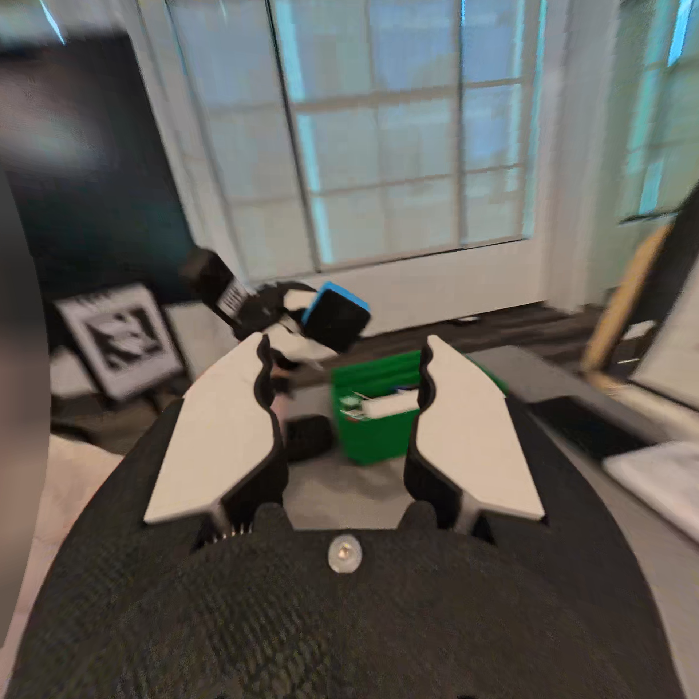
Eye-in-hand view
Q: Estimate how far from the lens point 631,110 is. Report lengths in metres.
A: 2.50
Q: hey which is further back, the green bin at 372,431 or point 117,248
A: point 117,248
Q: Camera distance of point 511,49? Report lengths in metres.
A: 2.54
